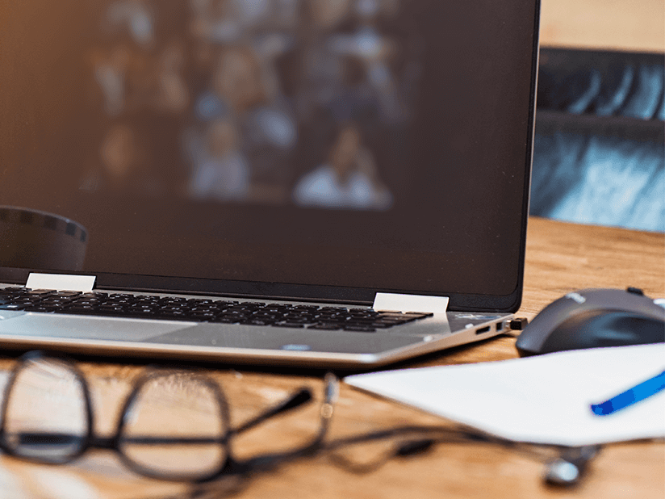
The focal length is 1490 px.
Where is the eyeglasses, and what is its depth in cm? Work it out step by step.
Location: (145, 421)
Opposite edges: (3, 411), (322, 436)
Size in the image = √((322 - 3)² + (436 - 411)²) = 320 px
Physical size ≈ 14.1 cm
Distance = focal length × physical size / size in the image = 1490 × 14.1 / 320 = 65.7 cm
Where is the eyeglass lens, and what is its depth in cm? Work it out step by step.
Location: (175, 427)
Opposite edges: (127, 406), (227, 450)
Size in the image = √((227 - 127)² + (450 - 406)²) = 109 px
Physical size ≈ 4.8 cm
Distance = focal length × physical size / size in the image = 1490 × 4.8 / 109 = 65.6 cm
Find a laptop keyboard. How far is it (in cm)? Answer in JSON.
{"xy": [184, 308], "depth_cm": 83.7}
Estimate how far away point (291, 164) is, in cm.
86.6
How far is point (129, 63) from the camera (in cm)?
89.6
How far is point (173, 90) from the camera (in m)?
0.885
